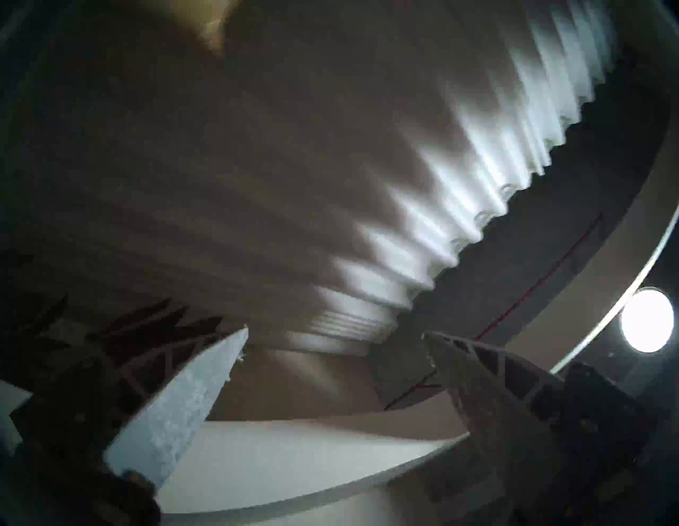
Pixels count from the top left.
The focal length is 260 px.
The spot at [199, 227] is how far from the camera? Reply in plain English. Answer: From where the picture was taken, the spot at [199, 227] is about 0.95 m away.
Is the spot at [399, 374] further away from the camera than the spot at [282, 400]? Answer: Yes
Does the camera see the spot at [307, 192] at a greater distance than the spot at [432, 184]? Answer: No
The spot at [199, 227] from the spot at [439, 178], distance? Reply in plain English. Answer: Straight-line distance, the spot at [199, 227] to the spot at [439, 178]: 1.14 m.
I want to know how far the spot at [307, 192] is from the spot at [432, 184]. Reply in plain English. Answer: The segment joining the spot at [307, 192] and the spot at [432, 184] has a length of 0.66 m.
